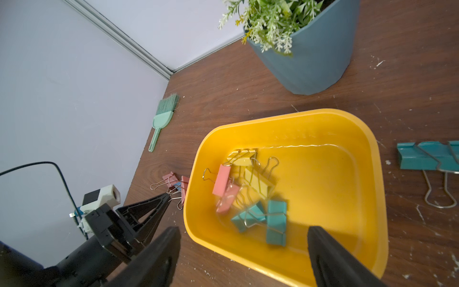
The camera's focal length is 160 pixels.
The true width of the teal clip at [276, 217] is 2.5cm.
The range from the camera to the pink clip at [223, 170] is 29.5cm.
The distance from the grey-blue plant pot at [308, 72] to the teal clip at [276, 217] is 18.5cm.
